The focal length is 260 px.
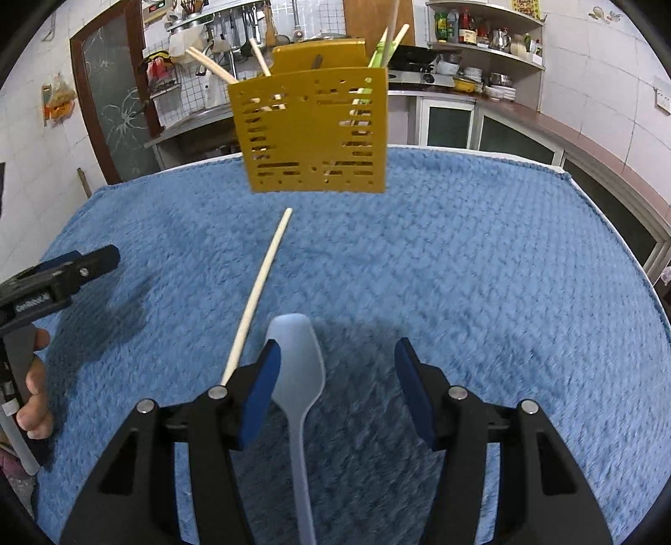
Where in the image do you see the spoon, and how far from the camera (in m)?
[296, 360], 0.138 m

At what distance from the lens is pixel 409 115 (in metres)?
0.987

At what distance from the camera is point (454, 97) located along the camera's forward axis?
34.36 inches

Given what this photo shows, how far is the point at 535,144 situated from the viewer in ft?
2.173

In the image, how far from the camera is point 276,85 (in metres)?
0.182

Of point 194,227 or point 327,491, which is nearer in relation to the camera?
point 327,491

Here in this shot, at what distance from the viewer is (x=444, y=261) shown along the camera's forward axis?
0.596 ft

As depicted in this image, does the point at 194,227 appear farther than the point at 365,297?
Yes

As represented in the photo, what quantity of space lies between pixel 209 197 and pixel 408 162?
0.826ft

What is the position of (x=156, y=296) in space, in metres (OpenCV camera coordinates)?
(-0.149, 0.017, 0.175)

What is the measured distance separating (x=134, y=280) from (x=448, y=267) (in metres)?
0.275

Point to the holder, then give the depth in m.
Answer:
(312, 130), 0.214 m

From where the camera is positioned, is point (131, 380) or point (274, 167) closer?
point (131, 380)

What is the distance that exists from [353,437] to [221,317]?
0.365 ft

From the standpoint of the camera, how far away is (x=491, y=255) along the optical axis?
184 mm

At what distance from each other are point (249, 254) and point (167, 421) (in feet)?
0.506

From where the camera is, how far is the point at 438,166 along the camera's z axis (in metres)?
0.287

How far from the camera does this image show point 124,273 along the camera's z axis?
0.199 meters

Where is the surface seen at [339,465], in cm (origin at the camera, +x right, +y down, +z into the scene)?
(0.2, 8.9, 9.7)
